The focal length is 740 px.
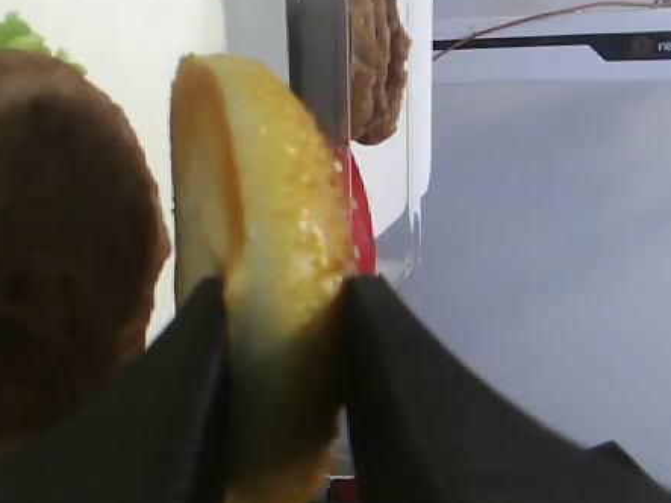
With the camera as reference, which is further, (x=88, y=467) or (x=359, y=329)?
(x=359, y=329)

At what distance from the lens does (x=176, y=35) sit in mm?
255

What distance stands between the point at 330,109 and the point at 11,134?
183mm

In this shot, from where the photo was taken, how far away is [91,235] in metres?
0.157

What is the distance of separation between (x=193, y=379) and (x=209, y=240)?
0.135 ft

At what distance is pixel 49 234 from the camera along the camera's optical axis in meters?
0.144

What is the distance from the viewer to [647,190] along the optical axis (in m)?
1.518

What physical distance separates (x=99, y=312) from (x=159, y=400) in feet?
0.289

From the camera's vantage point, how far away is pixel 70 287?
15.2 cm

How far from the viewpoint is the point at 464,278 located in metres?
1.708

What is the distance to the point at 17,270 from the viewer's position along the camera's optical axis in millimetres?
137

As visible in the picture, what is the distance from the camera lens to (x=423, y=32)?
0.603m

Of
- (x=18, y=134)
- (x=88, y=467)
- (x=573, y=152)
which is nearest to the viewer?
(x=88, y=467)

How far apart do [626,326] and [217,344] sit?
1664mm

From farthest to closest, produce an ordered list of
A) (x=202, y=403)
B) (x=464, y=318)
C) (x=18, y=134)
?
(x=464, y=318), (x=18, y=134), (x=202, y=403)

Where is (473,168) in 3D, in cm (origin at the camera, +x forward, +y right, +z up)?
(160.7, 29.4, 17.8)

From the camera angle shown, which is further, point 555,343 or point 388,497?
point 555,343

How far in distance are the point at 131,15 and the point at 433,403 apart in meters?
0.189

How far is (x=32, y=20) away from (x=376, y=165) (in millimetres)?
223

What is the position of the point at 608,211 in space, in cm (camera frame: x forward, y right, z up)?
(155.8, 55.1, 8.4)

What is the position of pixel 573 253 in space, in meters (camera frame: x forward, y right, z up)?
(1.613, 0.497, -0.002)

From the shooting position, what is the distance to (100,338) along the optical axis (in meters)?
0.164

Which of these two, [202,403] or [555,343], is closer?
[202,403]
